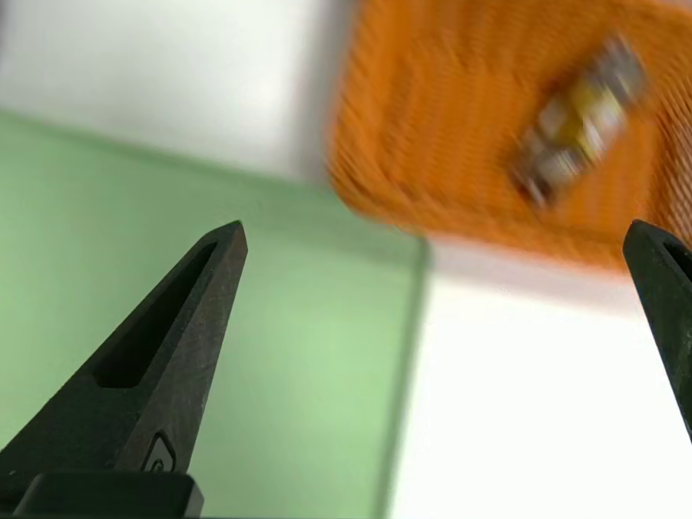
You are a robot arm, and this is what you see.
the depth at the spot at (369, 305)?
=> 34.6 cm
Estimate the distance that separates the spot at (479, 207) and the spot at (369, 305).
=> 11.0 cm
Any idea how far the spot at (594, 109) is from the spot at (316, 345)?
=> 24.9 cm
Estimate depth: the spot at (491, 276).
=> 36.1 cm
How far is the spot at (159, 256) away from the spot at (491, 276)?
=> 23.0 cm
